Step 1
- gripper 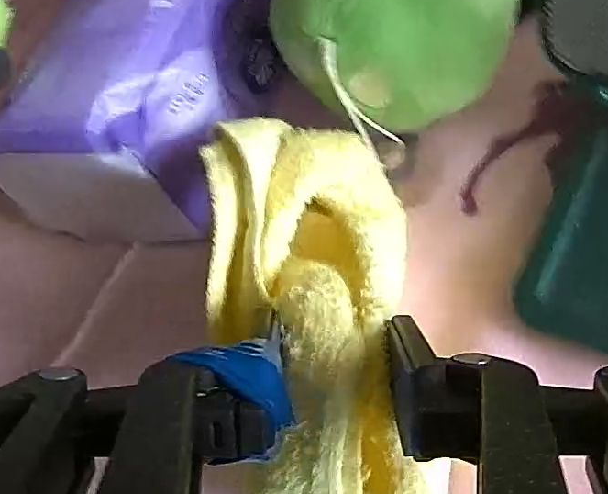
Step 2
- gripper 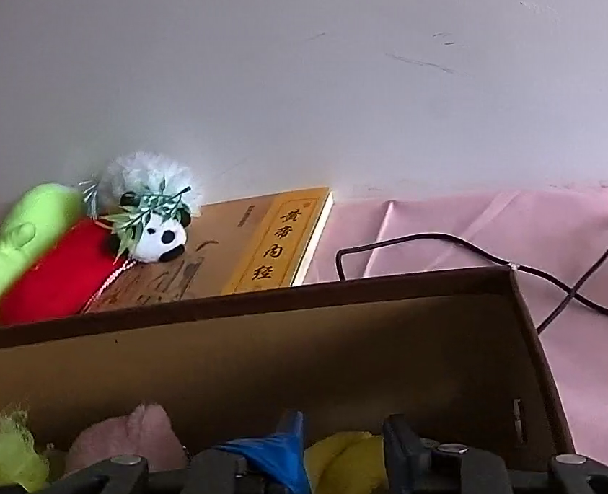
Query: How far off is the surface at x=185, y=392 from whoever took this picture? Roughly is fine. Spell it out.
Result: two hundred sixty-three millimetres
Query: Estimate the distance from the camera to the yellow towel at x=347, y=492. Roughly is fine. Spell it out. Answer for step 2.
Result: one hundred ninety-two millimetres
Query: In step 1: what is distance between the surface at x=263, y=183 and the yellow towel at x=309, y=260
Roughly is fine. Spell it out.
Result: eighteen millimetres
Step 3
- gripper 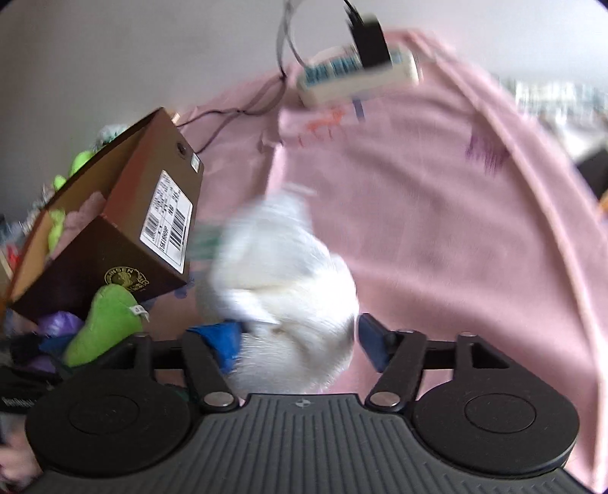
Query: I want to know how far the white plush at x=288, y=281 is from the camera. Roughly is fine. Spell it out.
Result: one hundred twenty-four millimetres
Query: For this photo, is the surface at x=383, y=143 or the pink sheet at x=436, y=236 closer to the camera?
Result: the pink sheet at x=436, y=236
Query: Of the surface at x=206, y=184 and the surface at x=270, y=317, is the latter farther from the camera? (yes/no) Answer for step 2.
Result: no
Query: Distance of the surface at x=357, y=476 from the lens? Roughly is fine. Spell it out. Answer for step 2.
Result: one hundred ninety-six millimetres
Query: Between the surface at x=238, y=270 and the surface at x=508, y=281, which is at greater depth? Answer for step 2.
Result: the surface at x=238, y=270
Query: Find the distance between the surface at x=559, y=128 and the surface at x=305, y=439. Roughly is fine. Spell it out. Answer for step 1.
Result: one hundred forty-eight millimetres
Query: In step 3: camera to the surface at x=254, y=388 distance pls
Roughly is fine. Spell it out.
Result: one hundred nine millimetres
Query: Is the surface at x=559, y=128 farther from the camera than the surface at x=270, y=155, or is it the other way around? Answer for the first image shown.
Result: the surface at x=559, y=128
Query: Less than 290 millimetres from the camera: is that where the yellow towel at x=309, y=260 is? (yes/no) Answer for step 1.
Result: yes
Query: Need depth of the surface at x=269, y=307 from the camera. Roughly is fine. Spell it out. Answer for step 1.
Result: one hundred thirty-one millimetres
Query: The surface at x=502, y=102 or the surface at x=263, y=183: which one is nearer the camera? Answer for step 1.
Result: the surface at x=263, y=183
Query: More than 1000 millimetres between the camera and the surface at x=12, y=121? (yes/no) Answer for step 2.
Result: no
